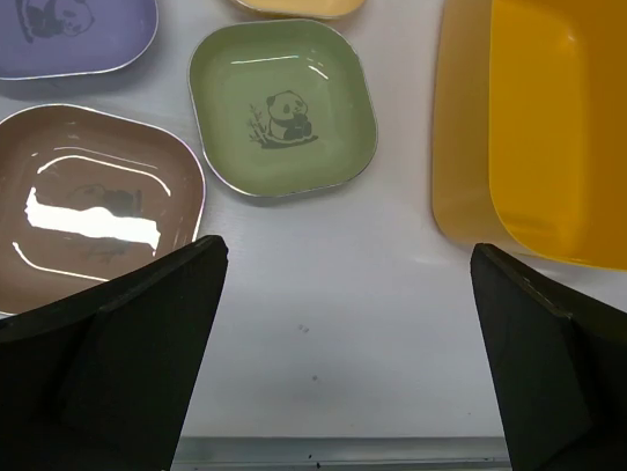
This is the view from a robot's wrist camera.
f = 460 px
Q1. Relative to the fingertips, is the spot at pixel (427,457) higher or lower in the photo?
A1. lower

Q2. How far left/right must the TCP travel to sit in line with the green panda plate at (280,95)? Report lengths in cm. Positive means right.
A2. -6.9

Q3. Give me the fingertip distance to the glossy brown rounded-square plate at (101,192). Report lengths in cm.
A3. 26.5

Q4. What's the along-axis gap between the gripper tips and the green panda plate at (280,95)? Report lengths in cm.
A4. 23.7

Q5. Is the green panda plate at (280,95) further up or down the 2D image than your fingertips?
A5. up

